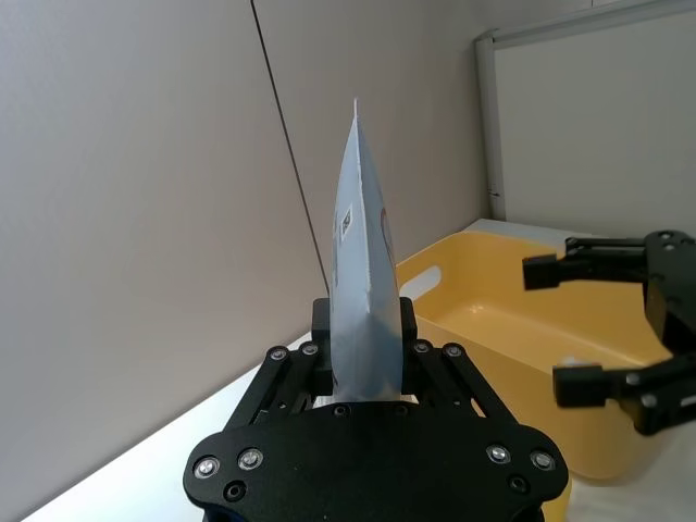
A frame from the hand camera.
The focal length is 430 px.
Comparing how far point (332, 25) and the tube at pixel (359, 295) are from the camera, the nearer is the tube at pixel (359, 295).
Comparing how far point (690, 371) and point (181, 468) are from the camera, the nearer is point (690, 371).
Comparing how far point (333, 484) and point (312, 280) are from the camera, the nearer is point (333, 484).
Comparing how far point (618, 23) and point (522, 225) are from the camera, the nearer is point (618, 23).
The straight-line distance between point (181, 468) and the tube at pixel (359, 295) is 0.446 m.
